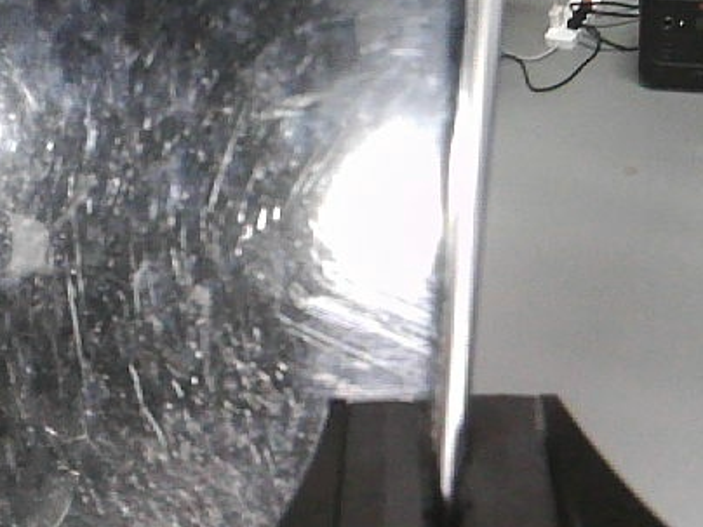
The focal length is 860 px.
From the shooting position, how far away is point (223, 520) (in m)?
0.160

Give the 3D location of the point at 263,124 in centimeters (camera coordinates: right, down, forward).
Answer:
(-1.6, -2.6, 16.3)

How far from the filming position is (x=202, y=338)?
0.537 ft

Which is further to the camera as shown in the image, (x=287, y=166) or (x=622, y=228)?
(x=622, y=228)

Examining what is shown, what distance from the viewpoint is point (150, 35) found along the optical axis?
6.82 inches

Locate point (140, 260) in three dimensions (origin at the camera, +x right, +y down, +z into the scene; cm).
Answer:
(-4.0, -0.1, 16.9)

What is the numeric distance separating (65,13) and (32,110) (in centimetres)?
2.1

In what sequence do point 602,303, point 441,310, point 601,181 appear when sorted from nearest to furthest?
point 441,310, point 602,303, point 601,181

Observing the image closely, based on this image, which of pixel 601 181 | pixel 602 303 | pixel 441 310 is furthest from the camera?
pixel 601 181

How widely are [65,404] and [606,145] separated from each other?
6.541ft

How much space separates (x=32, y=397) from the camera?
0.570 ft

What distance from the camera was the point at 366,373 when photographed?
152mm

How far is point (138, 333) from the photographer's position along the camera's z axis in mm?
168

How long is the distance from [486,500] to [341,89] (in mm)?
91

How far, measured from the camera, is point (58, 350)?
17.2 cm

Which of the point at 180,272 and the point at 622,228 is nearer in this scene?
the point at 180,272

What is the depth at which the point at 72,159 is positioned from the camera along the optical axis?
17.5 centimetres

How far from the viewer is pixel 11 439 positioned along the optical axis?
6.86 inches

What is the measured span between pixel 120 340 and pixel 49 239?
0.026 m

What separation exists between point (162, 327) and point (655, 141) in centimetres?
197.0

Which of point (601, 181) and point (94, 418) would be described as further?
point (601, 181)

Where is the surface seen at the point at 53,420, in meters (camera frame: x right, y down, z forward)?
(-0.056, 0.029, 0.172)

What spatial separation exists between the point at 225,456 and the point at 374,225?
0.050m
